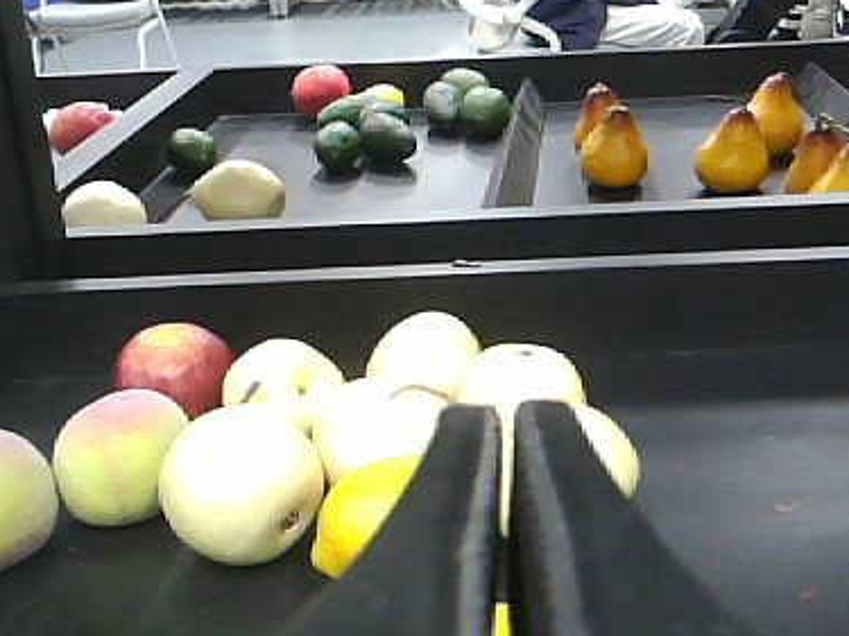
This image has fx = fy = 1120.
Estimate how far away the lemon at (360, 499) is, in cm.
55.6
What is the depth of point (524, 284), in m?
0.822
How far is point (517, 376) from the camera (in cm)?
66.3
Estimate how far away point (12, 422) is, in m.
0.793
